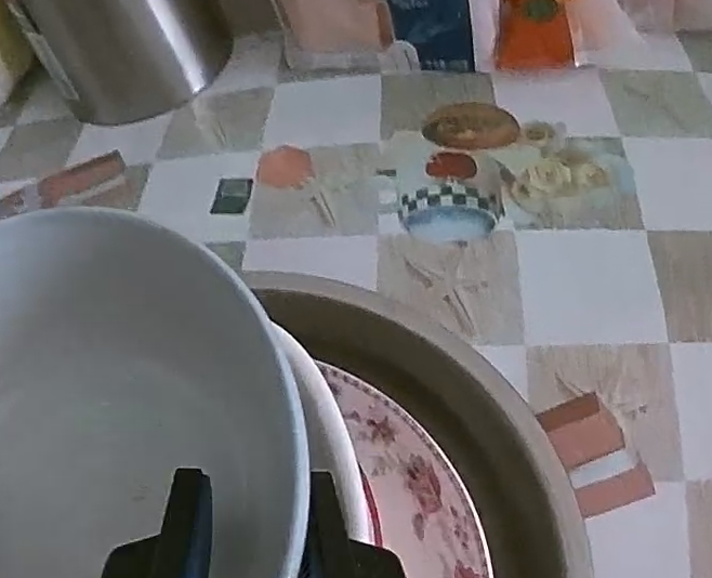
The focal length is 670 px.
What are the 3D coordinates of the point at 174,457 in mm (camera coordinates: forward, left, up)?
(135, 38, -36)

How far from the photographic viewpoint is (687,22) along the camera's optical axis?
14.75 inches

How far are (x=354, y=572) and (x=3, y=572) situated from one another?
0.094m

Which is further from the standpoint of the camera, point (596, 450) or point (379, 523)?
point (596, 450)

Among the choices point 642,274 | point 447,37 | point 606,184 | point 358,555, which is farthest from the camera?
point 447,37

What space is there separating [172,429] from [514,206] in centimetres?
23.3

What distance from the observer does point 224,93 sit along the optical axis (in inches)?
15.96

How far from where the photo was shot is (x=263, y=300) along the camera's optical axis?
0.796 ft

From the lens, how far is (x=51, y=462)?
140 mm

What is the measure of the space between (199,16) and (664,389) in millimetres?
339

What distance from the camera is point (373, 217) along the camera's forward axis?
33.1cm

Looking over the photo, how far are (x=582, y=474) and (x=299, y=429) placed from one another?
18.7 cm

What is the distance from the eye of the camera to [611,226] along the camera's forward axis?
309mm

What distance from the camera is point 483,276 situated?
0.996 ft

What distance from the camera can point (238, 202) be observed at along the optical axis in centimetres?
34.9

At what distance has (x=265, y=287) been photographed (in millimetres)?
244

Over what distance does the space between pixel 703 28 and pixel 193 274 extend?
16.05 inches

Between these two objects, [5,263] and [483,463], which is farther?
[483,463]

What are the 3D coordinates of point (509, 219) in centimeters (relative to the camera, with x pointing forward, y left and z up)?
(32.0, -7.6, 3.4)

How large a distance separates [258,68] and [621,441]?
0.312 m

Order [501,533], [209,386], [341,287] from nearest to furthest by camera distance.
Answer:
[209,386], [501,533], [341,287]

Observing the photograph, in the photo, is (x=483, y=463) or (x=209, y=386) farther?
(x=483, y=463)

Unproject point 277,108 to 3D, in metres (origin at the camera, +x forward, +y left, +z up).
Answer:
(0.388, 0.045, 0.108)
